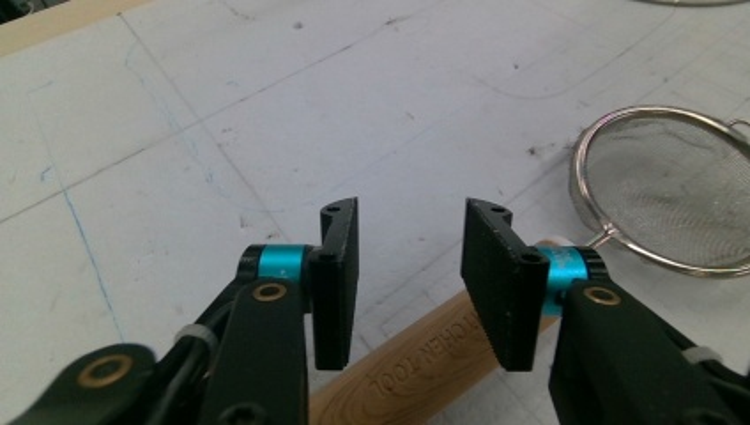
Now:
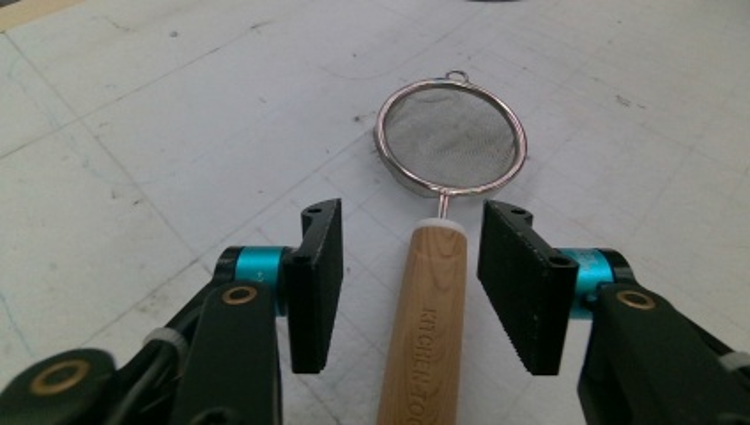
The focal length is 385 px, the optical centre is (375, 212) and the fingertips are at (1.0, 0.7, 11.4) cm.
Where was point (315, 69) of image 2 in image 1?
[470, 81]
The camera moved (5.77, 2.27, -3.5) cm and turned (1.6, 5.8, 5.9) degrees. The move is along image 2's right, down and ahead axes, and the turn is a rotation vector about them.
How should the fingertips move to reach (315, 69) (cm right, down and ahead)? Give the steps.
In image 1: (470, 81)
Lens distortion: small
With the camera's turn undone = (470, 81) rotated by (-1.6, -5.8, -5.9) degrees = (416, 88)
Disparity in x = 416 − 315 = 101 px
Pixels from centre = 416 − 375 = 41 px
Depth = (focal length × move right − pixels from centre × move ahead) / disparity = (385 × 5.77 − 41 × (-3.5)) / 101 = (2221.45 − (-143.5)) / 101 = 2364.95 / 101 = 23.4 cm
Right of the camera = (x − centre x) × depth / focal length = (315 − 375) × 23.4 / 385 = -3.6 cm
Down from the camera = (y − centre y) × depth / focal length = (69 − 212) × 23.4 / 385 = -8.7 cm
Offset = (right, down, depth) − fingertips = (-3.6, -8.7, 23.4) − (1.0, 0.7, 11.4) = (-4.6, -9.4, 12.0) cm
Between the fingers? no
